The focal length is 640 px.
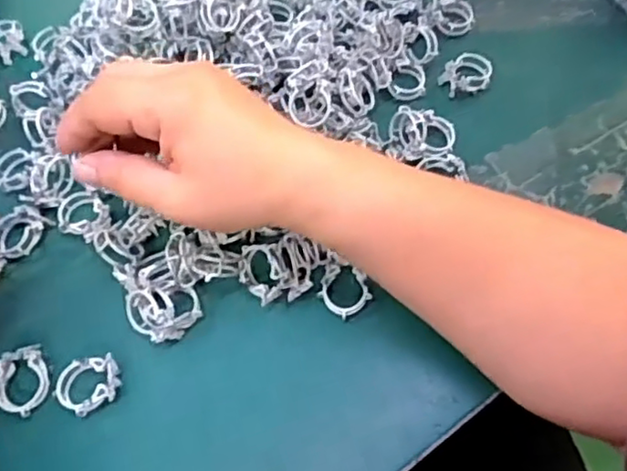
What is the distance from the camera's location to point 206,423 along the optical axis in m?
0.33

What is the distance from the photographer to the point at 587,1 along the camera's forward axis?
0.41 meters

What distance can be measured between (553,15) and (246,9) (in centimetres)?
20.3

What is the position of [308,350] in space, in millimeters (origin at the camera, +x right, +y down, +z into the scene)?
(-2, 58, 336)

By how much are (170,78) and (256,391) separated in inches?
6.29

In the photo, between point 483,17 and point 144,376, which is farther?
point 483,17

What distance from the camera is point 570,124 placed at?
1.215 ft

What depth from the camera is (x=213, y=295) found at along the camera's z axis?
34.8 cm

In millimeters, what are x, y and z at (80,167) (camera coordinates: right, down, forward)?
(-104, -31, 291)

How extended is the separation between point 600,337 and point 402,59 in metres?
0.22

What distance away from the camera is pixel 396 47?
1.303 feet

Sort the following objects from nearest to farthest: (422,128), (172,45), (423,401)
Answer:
(423,401)
(422,128)
(172,45)

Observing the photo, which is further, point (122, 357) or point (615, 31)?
point (615, 31)

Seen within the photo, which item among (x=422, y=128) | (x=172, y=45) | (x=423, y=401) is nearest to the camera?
(x=423, y=401)

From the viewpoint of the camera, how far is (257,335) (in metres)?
0.34

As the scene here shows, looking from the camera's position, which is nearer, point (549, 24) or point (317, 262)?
point (317, 262)

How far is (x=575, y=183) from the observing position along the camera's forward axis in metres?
0.36

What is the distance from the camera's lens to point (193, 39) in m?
0.40

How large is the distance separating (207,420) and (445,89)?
0.777 feet

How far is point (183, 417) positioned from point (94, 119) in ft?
0.50

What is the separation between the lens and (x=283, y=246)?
1.120 feet

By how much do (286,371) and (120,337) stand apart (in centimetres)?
9.0

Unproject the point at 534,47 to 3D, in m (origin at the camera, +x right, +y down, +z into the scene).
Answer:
(0.145, -0.123, 0.403)
